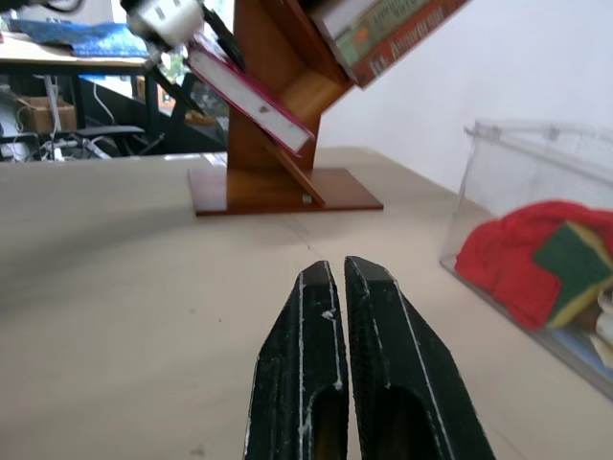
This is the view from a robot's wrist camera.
distance from camera to the spot at 380,203? Tell me briefly. Answer: 57.2 cm or so.
depth check: the spot at 330,58 vs the spot at 329,337, which is farther
Tell me briefly. Answer: The spot at 330,58.
Could you estimate how far the spot at 503,127 is from the camera? Answer in a sentence. Answer: The spot at 503,127 sits about 39.1 cm away.
Say which is more distant from the camera: the spot at 268,107 or the spot at 424,184. Answer in a sentence. Answer: My answer is the spot at 424,184.
Guess how far the spot at 337,43 is from the lens. Answer in a sentence. Answer: It's about 43.4 cm away.
